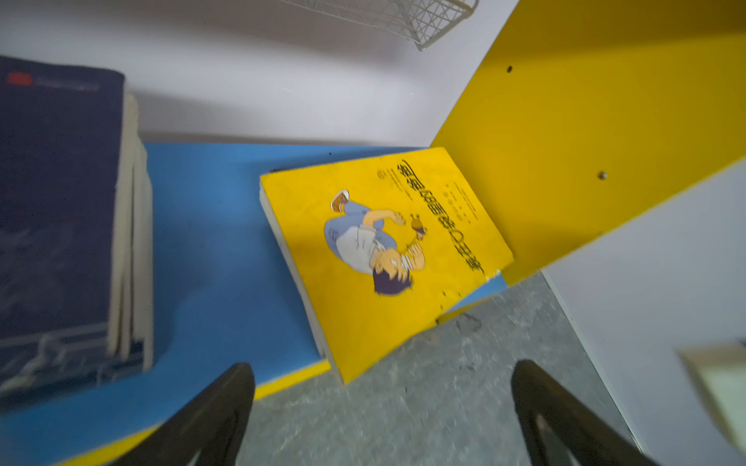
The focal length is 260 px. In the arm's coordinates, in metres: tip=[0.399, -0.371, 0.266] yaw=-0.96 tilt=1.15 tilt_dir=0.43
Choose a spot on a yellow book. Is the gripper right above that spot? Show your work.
Yellow book: pixel (389, 238)
Spot straight below the gripper: (291, 423)
Gap right in the picture ≈ 0.039 m
Gap up in the picture ≈ 0.114 m
Picture right, in the arm's axes = (cos(yaw), sin(yaw)) = (cos(-0.96), sin(-0.96)) = (0.574, -0.819)
Picture up, in the arm's axes = (-sin(yaw), cos(yaw)) = (0.819, 0.574)
Move = gap right · picture right + gap up · picture up = 0.039 · (0.574, -0.819) + 0.114 · (0.819, 0.574) = (0.116, 0.033) m
Goal = tip + move = (0.399, -0.371) + (0.116, 0.033) = (0.515, -0.338) m
Distance to move = √(0.116² + 0.033²) = 0.121 m
Lined up (within 0.02 m)? 0.121 ≥ 0.02, so no
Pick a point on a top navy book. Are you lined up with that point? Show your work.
Top navy book: pixel (71, 214)
Spot straight below the gripper: (291, 423)
Gap right in the picture ≈ -0.131 m
Gap up in the picture ≈ 0.062 m
Picture right, in the arm's axes = (cos(yaw), sin(yaw)) = (cos(-0.96), sin(-0.96)) = (0.574, -0.819)
Picture up, in the arm's axes = (-sin(yaw), cos(yaw)) = (0.819, 0.574)
Move = gap right · picture right + gap up · picture up = -0.131 · (0.574, -0.819) + 0.062 · (0.819, 0.574) = (-0.024, 0.143) m
Goal = tip + move = (0.399, -0.371) + (-0.024, 0.143) = (0.375, -0.228) m
Distance to move = √((-0.024)² + 0.143²) = 0.145 m
Lined up (within 0.02 m)? 0.145 ≥ 0.02, so no
